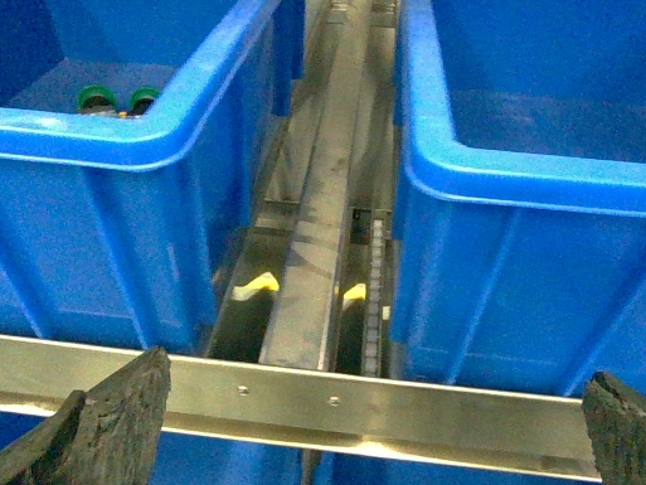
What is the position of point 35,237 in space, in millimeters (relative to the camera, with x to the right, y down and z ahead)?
(-137, -2, 240)

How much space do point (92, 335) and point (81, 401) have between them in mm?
235

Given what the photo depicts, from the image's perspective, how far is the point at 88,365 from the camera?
285mm

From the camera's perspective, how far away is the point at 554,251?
0.204 metres

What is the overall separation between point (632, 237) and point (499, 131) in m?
0.367

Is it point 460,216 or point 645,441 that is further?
point 460,216

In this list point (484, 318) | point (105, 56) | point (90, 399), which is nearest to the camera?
point (90, 399)

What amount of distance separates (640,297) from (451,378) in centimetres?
10.3

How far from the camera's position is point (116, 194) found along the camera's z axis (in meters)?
0.216

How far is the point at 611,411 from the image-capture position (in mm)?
89

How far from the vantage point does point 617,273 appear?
208mm

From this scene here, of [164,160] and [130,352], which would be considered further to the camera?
[130,352]

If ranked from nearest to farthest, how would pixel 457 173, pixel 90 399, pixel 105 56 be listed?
pixel 90 399 < pixel 457 173 < pixel 105 56

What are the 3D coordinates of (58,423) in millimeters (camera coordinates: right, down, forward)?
(-40, 27, 74)

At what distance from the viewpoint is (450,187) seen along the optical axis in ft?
0.595

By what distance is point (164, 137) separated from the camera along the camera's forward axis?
0.194 metres

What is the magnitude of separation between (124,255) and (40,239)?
4.1 cm

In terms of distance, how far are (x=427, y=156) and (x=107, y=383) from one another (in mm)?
135

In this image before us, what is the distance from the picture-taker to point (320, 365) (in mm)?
280

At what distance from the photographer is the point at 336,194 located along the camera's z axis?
39.5 centimetres

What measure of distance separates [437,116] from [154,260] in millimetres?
146

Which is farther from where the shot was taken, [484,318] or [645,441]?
[484,318]

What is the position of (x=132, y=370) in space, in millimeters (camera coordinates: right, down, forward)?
(-34, 23, 89)
